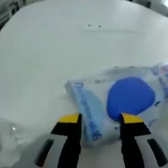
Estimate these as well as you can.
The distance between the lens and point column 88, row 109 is 13.3 cm.
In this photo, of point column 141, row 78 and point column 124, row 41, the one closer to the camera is point column 141, row 78.
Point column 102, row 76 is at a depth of 15.8 cm.
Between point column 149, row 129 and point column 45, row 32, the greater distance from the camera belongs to point column 45, row 32.
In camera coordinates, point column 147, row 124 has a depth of 13.1 cm.
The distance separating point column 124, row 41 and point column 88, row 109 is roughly 21.7 cm.
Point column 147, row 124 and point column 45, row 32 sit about 35.6 cm from each other.
